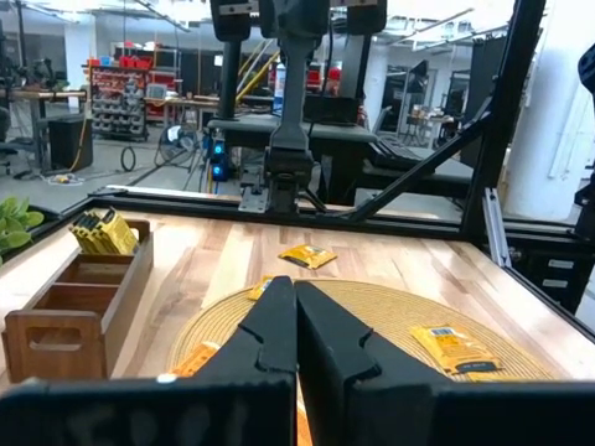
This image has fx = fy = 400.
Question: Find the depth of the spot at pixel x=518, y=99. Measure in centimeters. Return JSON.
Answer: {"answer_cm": 69.9}

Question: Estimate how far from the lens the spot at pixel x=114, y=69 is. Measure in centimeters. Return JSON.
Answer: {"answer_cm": 406.6}

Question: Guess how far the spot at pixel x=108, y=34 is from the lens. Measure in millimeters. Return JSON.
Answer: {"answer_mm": 4123}

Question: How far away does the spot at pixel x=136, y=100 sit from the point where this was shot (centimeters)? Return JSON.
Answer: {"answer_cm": 419.7}

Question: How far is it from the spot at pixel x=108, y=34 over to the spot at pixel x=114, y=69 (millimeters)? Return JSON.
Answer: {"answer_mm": 428}

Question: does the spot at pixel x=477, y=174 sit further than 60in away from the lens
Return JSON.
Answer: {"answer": false}

